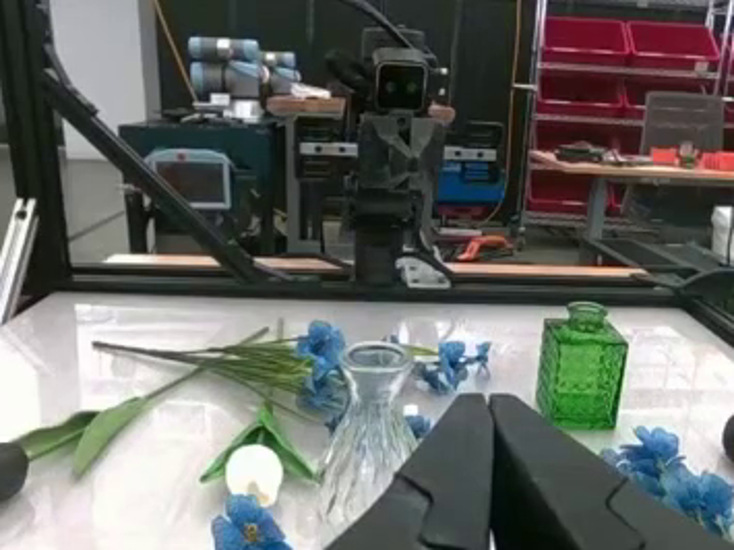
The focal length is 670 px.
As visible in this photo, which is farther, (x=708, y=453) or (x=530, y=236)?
(x=530, y=236)

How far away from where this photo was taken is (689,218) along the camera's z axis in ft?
10.94

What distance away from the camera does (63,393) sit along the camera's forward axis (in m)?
0.52

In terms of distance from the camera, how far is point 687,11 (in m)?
4.16

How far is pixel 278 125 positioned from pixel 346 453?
2520 millimetres

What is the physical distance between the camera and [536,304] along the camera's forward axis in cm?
75.4

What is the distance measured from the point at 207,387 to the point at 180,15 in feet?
14.60

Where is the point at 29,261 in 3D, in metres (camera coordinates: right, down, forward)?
(-0.351, -0.013, 0.730)

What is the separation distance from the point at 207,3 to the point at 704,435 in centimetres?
457.2

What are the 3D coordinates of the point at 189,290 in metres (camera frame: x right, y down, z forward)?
(-0.194, 0.018, 0.755)

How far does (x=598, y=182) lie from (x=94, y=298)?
9.173 feet

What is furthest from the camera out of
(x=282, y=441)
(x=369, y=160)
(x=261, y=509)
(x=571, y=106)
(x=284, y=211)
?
(x=571, y=106)

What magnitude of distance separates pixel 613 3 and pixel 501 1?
0.70 m

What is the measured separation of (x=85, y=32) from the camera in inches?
200.02

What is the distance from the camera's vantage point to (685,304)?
745mm

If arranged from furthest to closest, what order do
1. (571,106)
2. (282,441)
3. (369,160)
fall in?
(571,106) → (369,160) → (282,441)

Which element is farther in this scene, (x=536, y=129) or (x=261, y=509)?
(x=536, y=129)

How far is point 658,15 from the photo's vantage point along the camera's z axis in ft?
13.61

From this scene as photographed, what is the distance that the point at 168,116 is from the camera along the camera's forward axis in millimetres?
2825

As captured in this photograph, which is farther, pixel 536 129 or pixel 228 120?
pixel 536 129

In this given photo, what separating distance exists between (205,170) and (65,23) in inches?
127.10

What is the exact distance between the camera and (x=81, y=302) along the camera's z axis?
0.73 m

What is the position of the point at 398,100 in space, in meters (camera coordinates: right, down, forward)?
(0.029, -0.154, 0.596)
